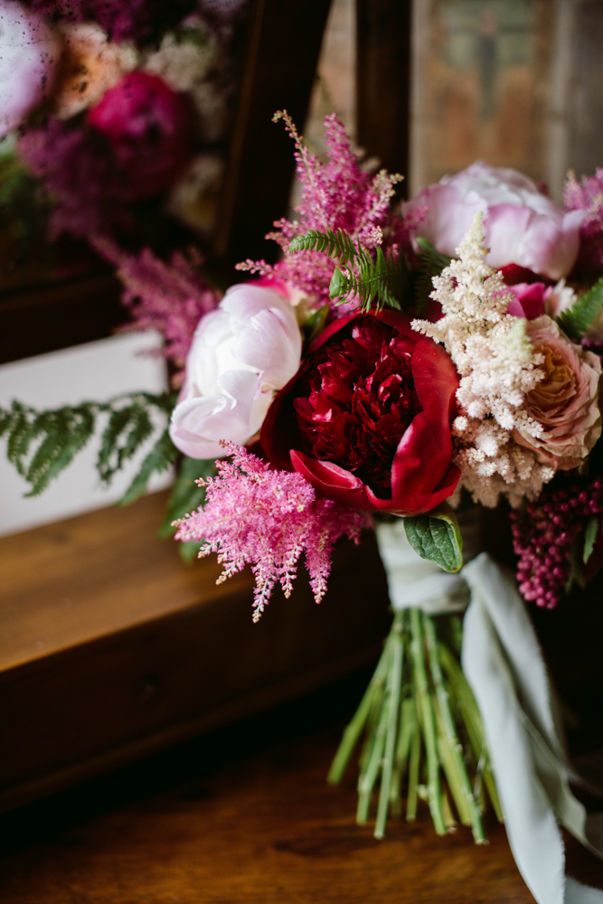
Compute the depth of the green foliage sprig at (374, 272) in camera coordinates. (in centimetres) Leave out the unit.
49.6
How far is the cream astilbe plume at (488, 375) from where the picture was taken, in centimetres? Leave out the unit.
47.2
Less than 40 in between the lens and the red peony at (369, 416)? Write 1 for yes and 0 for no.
1
